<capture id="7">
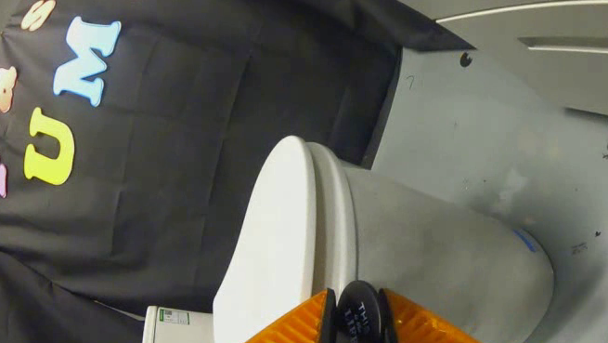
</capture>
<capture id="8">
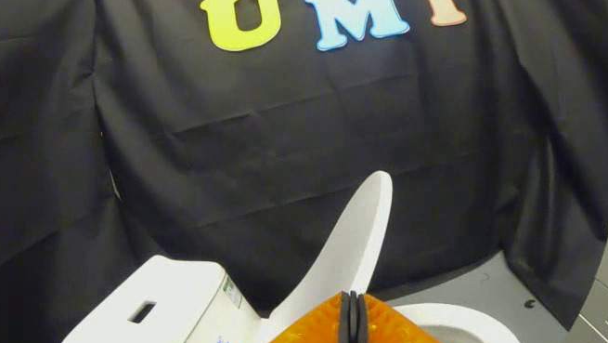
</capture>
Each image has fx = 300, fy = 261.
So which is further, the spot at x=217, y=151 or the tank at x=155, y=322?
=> It would be the spot at x=217, y=151.
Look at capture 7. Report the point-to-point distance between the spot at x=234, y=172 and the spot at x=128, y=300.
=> ~813 millimetres
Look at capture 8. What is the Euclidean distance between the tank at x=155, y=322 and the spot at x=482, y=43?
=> Close to 1465 millimetres.
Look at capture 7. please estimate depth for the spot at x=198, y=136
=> About 1096 millimetres from the camera.
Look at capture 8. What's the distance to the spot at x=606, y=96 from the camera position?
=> 598 millimetres, roughly.
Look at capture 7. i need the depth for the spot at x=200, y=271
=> Estimated at 1173 millimetres.
